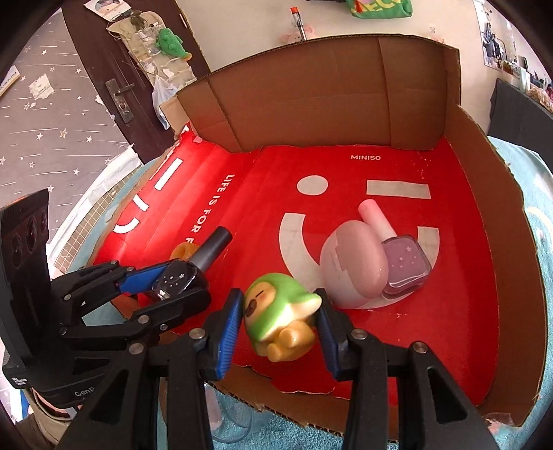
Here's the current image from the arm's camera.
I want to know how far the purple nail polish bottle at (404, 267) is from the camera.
around 4.4 inches
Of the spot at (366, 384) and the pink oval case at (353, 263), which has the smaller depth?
the spot at (366, 384)
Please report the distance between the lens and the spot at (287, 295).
around 3.8 inches
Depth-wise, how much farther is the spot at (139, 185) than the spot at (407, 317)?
around 4.5 inches
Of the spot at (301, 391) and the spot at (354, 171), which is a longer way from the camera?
the spot at (354, 171)
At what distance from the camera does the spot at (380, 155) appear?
around 8.2 inches
